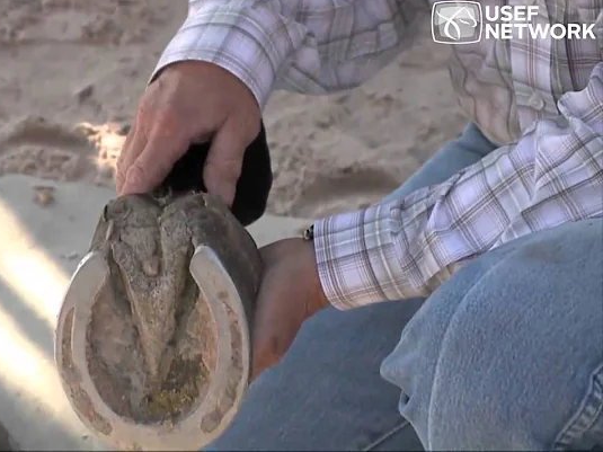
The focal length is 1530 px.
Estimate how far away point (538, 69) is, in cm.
133.9
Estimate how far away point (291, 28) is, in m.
1.411
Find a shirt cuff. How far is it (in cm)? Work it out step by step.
Location: (232, 45)
Opposite edges: (174, 36), (289, 54)
Apparent size = √((289 − 174)² + (54 − 36)²) = 116 px
Physical size ≈ 10.5 cm
Depth = focal length × physical size / apparent size = 1530 × 10.5 / 116 = 138.5 cm
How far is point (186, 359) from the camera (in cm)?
123.5
